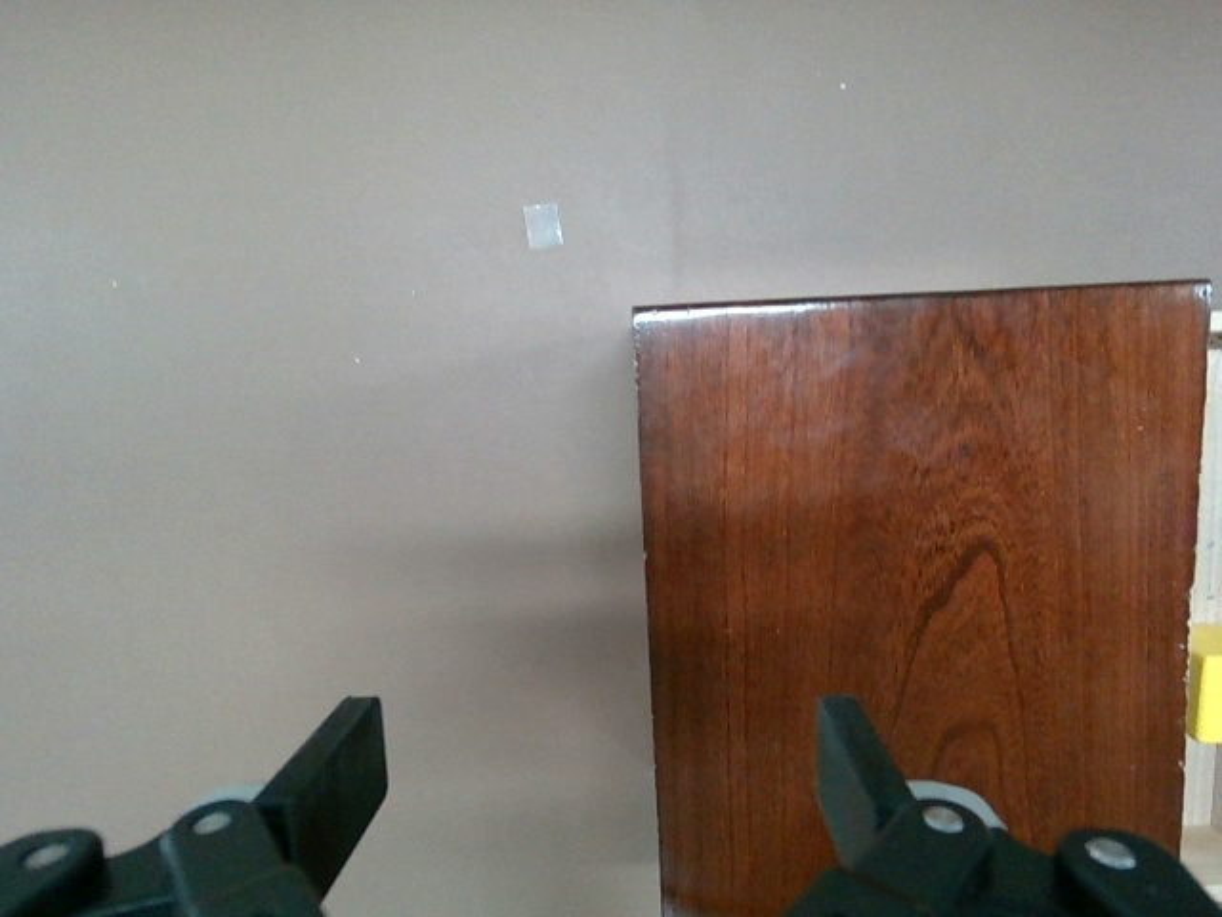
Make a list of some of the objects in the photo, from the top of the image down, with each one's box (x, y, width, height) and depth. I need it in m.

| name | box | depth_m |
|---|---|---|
| clear tape piece | [523, 203, 40, 47] | 0.527 |
| brown wooden board | [634, 283, 575, 634] | 0.336 |

